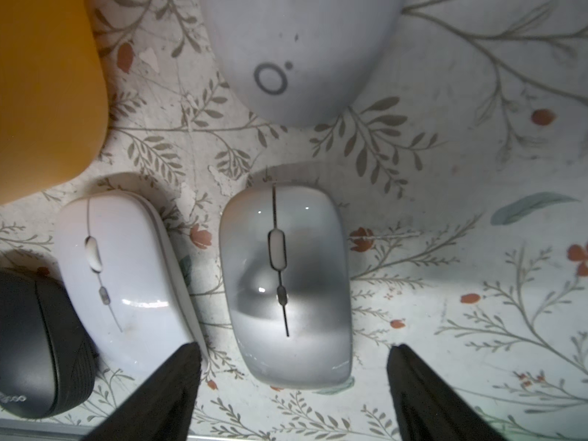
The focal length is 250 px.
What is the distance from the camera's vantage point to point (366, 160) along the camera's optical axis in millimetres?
109

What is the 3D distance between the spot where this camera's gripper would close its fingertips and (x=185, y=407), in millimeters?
42

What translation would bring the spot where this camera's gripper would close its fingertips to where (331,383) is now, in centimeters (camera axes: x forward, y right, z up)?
(3.2, 1.7, -2.9)

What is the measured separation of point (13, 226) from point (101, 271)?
0.082m

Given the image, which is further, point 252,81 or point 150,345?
point 150,345

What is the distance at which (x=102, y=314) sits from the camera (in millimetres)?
126

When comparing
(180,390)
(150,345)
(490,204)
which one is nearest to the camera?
(180,390)

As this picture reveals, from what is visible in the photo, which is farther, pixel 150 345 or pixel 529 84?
pixel 150 345

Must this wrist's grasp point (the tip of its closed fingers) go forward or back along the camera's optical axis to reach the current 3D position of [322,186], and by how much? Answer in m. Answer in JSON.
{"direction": "forward", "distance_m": 0.019}

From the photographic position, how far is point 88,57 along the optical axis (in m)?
0.095

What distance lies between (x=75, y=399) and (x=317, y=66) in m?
0.232

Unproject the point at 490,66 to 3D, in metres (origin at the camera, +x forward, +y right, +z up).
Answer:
(0.092, 0.075, 0.054)

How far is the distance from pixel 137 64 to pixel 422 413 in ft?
0.524

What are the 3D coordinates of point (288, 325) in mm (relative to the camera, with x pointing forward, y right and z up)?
(114, -3, -45)

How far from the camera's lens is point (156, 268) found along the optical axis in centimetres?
11.9

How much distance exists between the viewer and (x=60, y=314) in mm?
152

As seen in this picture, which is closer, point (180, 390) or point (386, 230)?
point (180, 390)

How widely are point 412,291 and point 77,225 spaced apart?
167 millimetres

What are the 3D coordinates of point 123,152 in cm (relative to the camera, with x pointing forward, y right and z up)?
(12.2, -8.4, 3.1)

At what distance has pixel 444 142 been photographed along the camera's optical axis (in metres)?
0.102

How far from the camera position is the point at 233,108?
10.8cm

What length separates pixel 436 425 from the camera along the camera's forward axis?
0.214 feet

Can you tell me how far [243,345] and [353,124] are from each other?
0.111 meters

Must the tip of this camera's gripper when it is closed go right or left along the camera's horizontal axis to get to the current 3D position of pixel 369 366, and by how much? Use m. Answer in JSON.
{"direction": "right", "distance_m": 0.043}

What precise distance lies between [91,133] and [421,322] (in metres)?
0.177

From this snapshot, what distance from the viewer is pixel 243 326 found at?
0.120m

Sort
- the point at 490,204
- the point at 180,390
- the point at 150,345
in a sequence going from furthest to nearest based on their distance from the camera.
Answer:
the point at 150,345 > the point at 490,204 > the point at 180,390
